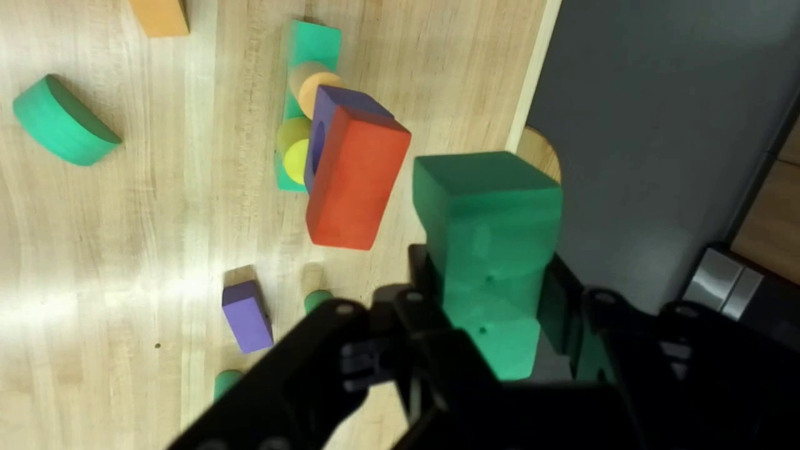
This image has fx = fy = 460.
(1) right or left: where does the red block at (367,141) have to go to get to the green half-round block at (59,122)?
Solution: Left.
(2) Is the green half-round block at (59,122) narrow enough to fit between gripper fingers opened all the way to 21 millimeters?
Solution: No.
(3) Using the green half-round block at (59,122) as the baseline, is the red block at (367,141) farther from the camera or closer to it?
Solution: Closer.
